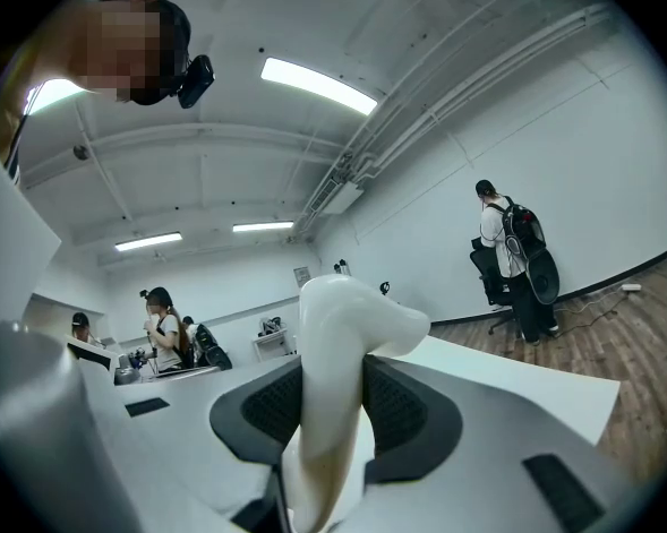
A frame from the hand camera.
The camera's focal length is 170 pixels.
Estimate depth: the spot at pixel (x=201, y=240).
Answer: 3.48 m.
Between the spot at pixel (x=245, y=276) and the spot at pixel (x=242, y=331), what's the distance?
Answer: 1.34 m.
Tell me the distance between the camera and the spot at pixel (x=461, y=196).
Answer: 2.04 m.
Is the spot at pixel (x=242, y=331) located more distant from the camera compared to the spot at pixel (x=475, y=161)? Return a boolean.
Answer: True
Need depth of the spot at pixel (x=245, y=276) from the camera.
Answer: 4.08 m.
